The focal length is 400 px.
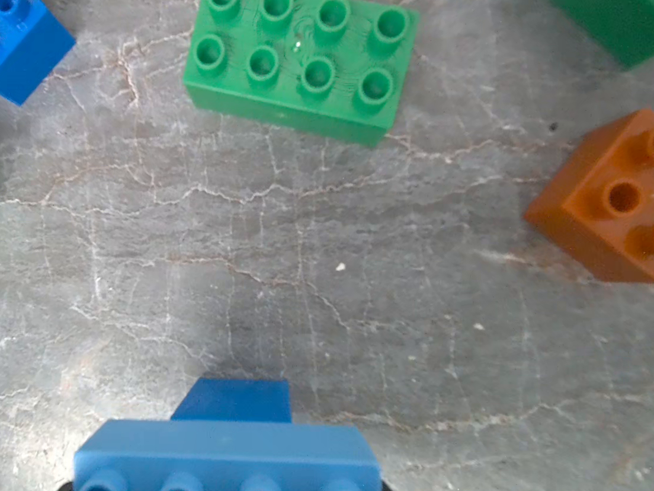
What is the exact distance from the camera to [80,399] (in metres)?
0.126

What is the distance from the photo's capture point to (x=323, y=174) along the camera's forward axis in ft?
0.462

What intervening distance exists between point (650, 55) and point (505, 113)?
0.037m

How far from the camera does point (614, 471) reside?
147 mm

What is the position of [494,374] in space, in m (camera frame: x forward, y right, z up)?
(0.144, 0.051, -0.039)

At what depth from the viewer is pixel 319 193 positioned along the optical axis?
0.140 meters

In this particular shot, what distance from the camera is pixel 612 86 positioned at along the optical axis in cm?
15.3

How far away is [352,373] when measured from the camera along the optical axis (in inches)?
5.45

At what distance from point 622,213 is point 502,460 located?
0.249ft

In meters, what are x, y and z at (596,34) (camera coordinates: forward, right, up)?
(0.152, 0.078, 0.059)

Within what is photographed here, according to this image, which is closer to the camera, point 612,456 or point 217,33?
point 217,33

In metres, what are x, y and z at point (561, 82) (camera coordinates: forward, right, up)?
(0.151, 0.069, 0.047)

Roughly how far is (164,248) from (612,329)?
145mm

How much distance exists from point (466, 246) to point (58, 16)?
0.533 ft

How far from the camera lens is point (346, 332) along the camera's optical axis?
0.139 meters

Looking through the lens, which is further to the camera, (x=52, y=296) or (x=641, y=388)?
(x=641, y=388)

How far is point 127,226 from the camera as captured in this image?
5.17 inches

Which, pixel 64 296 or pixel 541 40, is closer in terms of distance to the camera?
pixel 64 296

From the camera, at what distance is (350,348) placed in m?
0.139

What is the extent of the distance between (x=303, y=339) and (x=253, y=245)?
35mm

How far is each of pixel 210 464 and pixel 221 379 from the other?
0.056 metres
